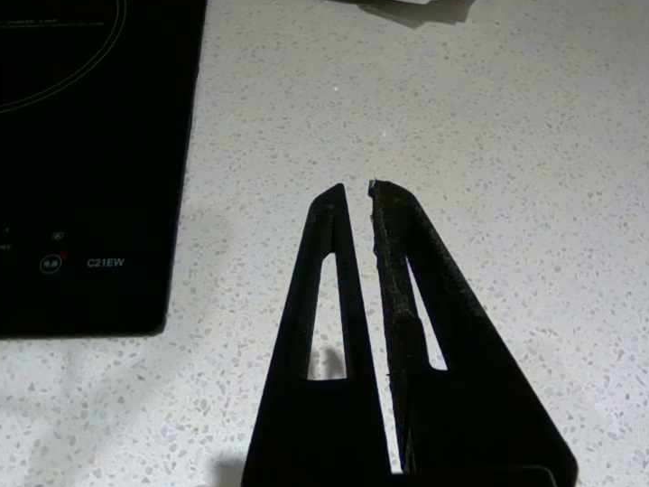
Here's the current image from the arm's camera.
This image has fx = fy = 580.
Give me the range from the camera to the spot at (43, 438).
[A] 29.2 centimetres
[B] 16.4 centimetres
A
Give me the range from the camera to the spot at (550, 354).
[A] 31.2 centimetres
[B] 65.2 centimetres
A
Give me the range from the camera to the spot at (97, 384).
[A] 30.5 centimetres
[B] 56.6 centimetres
A
Give me the range from the camera to the spot at (582, 229).
[A] 21.6 centimetres
[B] 35.0 centimetres
B
Give me the range from the camera to the spot at (119, 440).
[A] 16.5 centimetres
[B] 29.1 centimetres
B
Give me the range from the camera to the spot at (274, 73).
[A] 41.7 centimetres
[B] 68.8 centimetres
[C] 187.4 centimetres
[D] 113.5 centimetres
A
If I'm looking through this camera, how far away is the spot at (574, 135)?
[A] 26.2 centimetres
[B] 38.8 centimetres
[C] 57.3 centimetres
B
